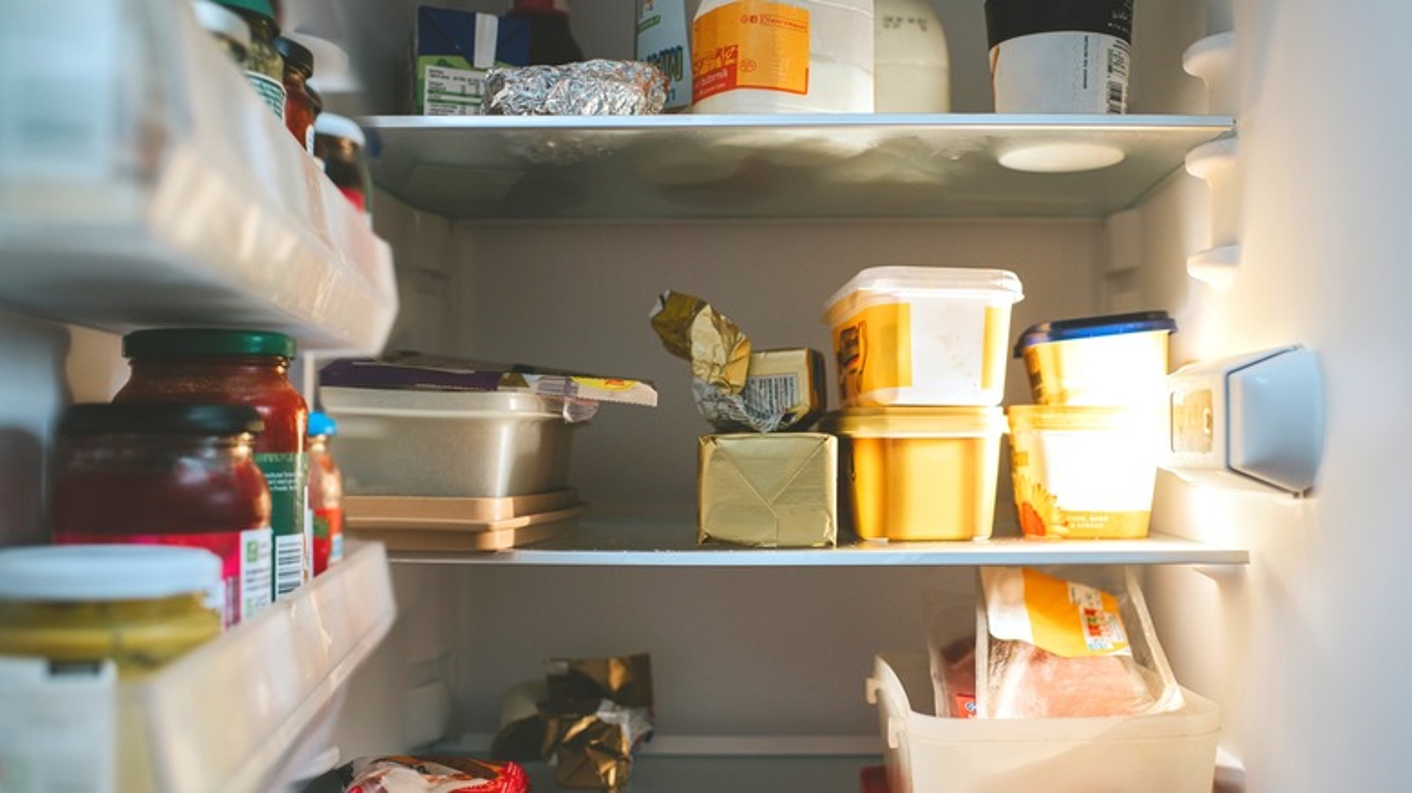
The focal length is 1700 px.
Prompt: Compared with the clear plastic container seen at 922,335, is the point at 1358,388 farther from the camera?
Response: nope

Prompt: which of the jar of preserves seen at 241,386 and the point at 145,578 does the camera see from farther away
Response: jar of preserves seen at 241,386

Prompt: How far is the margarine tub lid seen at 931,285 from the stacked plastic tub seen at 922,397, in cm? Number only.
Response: 7.5

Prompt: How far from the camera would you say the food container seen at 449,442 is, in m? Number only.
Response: 1.115

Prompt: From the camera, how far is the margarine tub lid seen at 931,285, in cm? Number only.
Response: 113.6

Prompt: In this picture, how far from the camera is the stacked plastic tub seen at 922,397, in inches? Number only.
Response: 44.6

